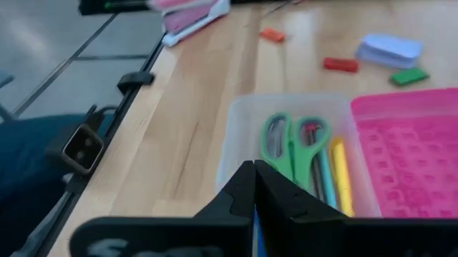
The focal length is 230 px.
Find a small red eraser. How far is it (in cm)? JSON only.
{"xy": [333, 63], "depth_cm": 34.1}
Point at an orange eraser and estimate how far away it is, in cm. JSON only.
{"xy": [269, 34], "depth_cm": 41.5}
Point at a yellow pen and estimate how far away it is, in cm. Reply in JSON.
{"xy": [338, 149], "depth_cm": 23.8}
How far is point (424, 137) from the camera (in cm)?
24.6
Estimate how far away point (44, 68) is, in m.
2.037
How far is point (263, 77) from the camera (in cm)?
34.9
